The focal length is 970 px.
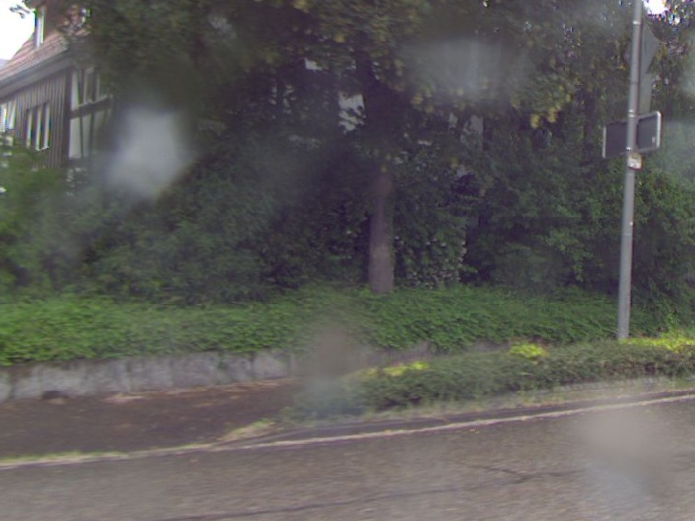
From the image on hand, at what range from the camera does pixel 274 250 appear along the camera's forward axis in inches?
532

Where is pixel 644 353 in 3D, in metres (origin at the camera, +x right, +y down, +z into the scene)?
(3.66, 1.10, 11.74)

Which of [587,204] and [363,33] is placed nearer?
[363,33]

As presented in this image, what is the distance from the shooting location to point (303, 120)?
12700 mm

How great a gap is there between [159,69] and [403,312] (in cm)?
462

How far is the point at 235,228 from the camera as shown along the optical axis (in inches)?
495

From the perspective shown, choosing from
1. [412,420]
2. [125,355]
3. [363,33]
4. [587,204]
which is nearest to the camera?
[412,420]

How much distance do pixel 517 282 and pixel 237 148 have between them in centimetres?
568

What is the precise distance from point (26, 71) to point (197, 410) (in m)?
13.6

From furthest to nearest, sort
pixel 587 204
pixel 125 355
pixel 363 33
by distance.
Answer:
pixel 587 204 → pixel 125 355 → pixel 363 33

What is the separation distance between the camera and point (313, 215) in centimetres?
1426

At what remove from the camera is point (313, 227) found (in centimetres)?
1434

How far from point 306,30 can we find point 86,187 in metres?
3.62

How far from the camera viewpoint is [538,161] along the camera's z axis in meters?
15.8

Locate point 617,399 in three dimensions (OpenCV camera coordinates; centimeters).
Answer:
(315, 156, 1111)

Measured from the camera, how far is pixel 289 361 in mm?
12399

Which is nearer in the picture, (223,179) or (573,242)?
(223,179)

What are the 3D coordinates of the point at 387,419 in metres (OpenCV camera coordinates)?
(0.41, 1.52, 9.67)

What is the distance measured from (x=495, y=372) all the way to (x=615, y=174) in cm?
661

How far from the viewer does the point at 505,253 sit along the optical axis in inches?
642

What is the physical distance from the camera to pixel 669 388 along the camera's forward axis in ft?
37.6

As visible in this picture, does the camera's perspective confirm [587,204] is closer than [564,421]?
No

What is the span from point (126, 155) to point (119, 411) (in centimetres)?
341
